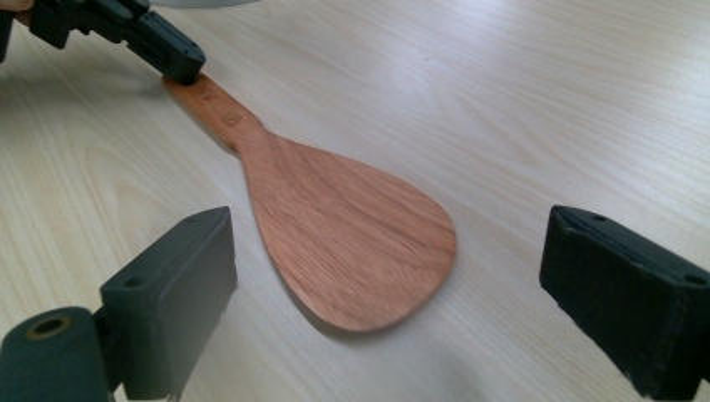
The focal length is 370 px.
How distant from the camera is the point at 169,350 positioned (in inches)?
2.52

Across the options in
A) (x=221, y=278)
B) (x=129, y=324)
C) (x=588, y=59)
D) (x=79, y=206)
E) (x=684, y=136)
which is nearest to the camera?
(x=129, y=324)

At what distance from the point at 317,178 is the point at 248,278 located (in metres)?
0.06

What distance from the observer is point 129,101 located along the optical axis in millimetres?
234

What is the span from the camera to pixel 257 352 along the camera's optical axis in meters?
0.14

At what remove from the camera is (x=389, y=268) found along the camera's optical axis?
158 mm

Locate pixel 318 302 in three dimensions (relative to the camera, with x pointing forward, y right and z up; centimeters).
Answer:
(14.9, -1.4, -4.2)

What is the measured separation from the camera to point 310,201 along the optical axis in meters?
0.18

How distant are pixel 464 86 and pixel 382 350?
7.06 inches

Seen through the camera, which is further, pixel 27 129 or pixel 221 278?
pixel 27 129

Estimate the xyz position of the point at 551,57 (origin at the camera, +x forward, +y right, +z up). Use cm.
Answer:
(26.2, 14.3, 10.4)

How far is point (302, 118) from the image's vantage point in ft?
0.73

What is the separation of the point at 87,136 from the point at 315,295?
0.17 metres

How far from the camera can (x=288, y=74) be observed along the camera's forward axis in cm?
25.1

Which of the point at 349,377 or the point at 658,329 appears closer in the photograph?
the point at 658,329

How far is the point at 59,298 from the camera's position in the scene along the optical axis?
0.498 ft

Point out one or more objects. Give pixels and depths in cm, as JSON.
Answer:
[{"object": "blade", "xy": [352, 243], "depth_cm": 16.6}]

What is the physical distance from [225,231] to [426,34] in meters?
0.25
